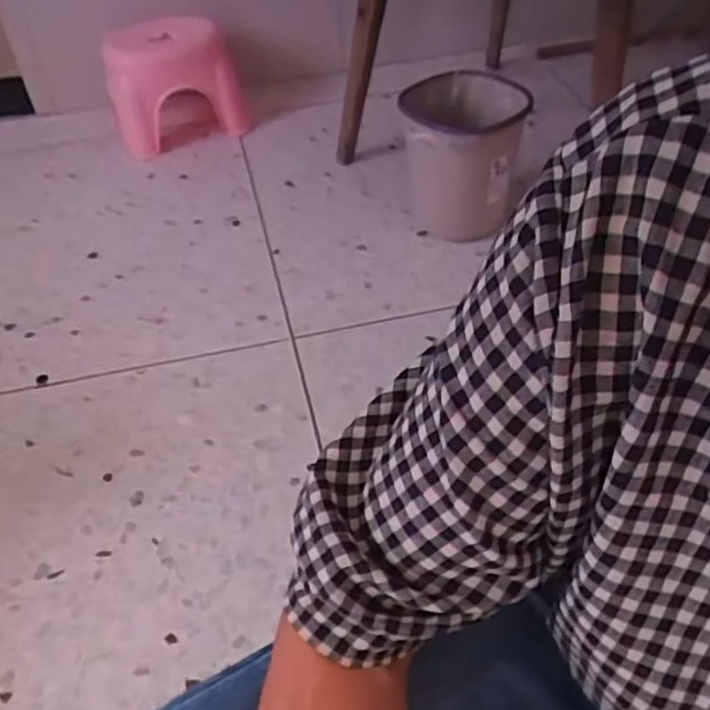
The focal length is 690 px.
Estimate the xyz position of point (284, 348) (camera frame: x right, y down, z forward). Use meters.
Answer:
(-0.125, -0.011, 1.231)

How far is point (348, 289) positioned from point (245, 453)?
41.3 cm

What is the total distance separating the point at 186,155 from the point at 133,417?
2.610 ft

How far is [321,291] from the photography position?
1325 millimetres

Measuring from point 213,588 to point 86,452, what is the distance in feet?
1.06

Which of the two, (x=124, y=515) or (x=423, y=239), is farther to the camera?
(x=423, y=239)

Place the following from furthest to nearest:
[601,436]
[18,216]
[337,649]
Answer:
[18,216] → [337,649] → [601,436]

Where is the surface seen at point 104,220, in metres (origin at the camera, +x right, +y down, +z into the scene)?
(-0.561, -0.302, 1.549)

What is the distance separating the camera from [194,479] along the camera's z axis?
3.402 ft

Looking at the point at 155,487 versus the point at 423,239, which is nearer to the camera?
the point at 155,487

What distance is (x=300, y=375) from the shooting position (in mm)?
1169

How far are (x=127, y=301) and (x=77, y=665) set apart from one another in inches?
27.36

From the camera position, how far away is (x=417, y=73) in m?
1.92

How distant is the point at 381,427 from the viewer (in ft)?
1.14

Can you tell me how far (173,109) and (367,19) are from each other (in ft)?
1.95

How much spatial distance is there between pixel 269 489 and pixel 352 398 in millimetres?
212

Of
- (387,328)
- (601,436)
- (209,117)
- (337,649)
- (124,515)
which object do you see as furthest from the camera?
(209,117)

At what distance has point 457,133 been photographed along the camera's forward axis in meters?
1.19

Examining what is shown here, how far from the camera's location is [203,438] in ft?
3.57

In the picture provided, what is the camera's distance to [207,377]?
1181 millimetres

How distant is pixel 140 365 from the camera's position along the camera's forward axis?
3.980 ft

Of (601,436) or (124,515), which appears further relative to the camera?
(124,515)

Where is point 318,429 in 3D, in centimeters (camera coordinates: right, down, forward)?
(-5.7, 11.7, 108.5)
